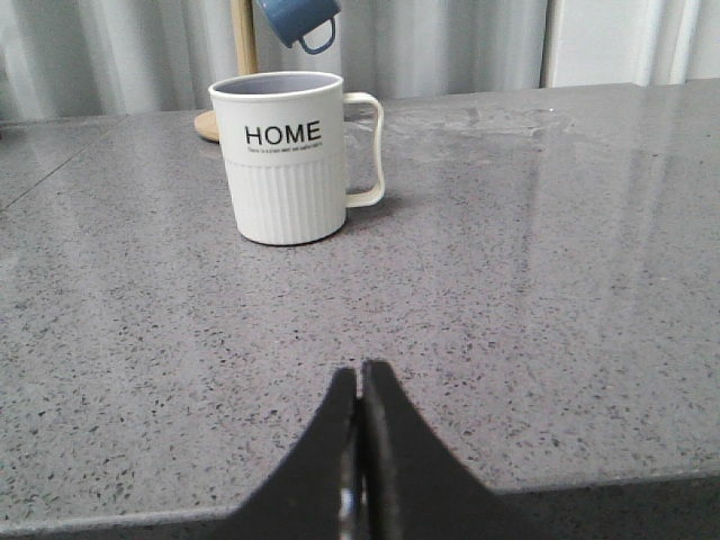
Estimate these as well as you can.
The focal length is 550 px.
How far is point (153, 128) from where the picture was taken? Roughly is fine. Answer: ~26 inches
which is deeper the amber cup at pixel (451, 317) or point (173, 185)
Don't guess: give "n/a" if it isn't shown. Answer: n/a
what's the real distance point (331, 123) to point (545, 368)
Roughly is fine. Answer: ~7 inches
